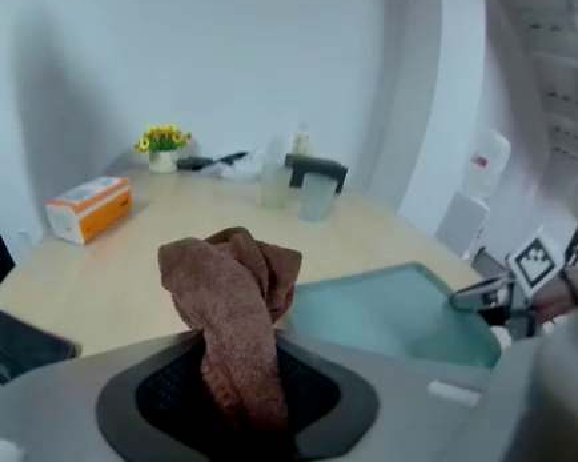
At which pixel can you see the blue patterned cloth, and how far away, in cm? not visible
